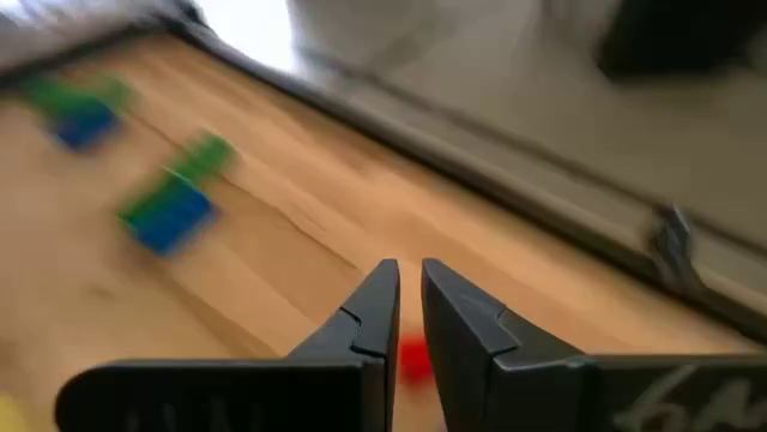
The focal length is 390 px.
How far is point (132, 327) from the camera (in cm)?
27.7
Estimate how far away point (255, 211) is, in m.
0.343
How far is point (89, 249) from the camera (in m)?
0.318
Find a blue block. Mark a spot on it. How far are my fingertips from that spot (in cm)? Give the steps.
Where the fingertips would meet: pixel (419, 281), depth ≈ 10.9 cm
Blue block: pixel (169, 223), depth ≈ 32.3 cm
Forward = object depth - fingertip depth = 32.3 - 10.9 = 21.4 cm
Right of the fingertips ≈ -18.5 cm
Down from the fingertips ≈ -1.1 cm
Distance = sqrt(forward^2 + right^2 + down^2) = sqrt(21.4^2 + (-18.5)^2 + (-1.1)^2) = 28.3 cm
